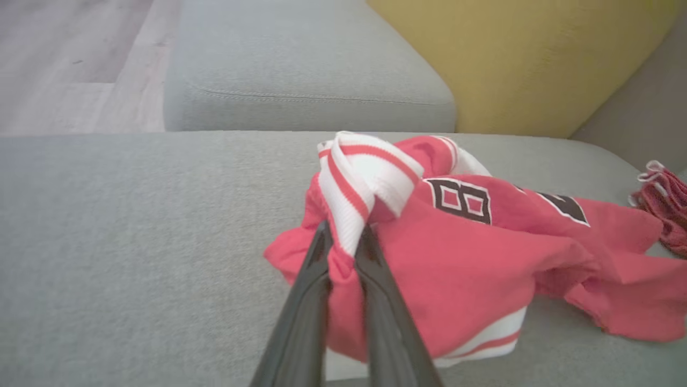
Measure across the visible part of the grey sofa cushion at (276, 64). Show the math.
Real size ≈ 52.8 cm
Edges: (170, 64), (430, 66)
Apparent size = sqrt((430 - 170)^2 + (66 - 64)^2) = 260 px
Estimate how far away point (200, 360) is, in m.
0.139
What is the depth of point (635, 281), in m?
0.196
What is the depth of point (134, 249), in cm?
16.9
